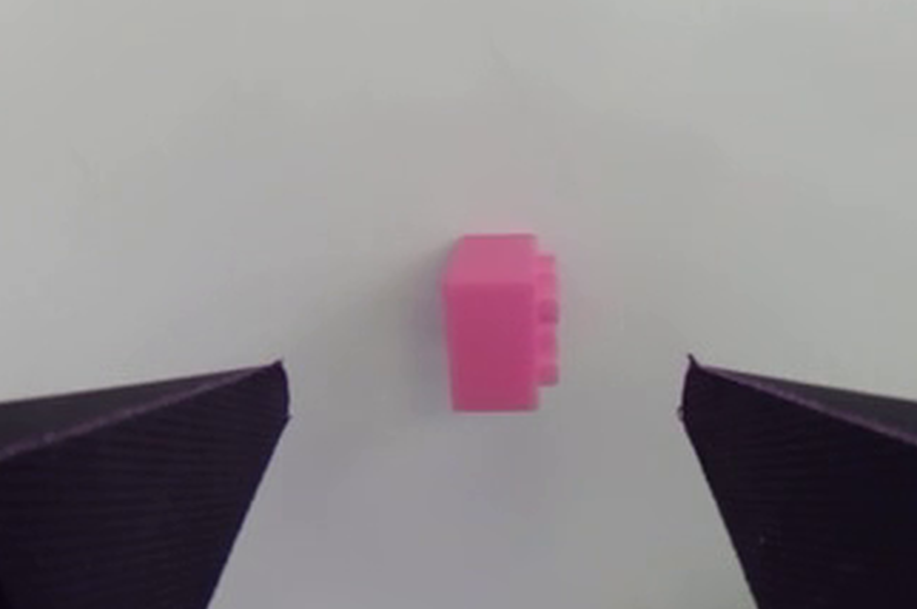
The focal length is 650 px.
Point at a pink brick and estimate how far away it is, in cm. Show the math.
Position in the image: (502, 320)
Endpoints: (442, 322), (556, 322)
Span in pixels = 556 - 442 = 114 px
Actual span ≈ 2.5 cm
Distance from the camera = focal length × actual span / span in pixels = 650 × 2.5 / 114 = 14.3 cm
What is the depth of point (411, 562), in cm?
19.4
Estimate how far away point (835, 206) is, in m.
0.150
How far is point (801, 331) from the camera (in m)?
0.160
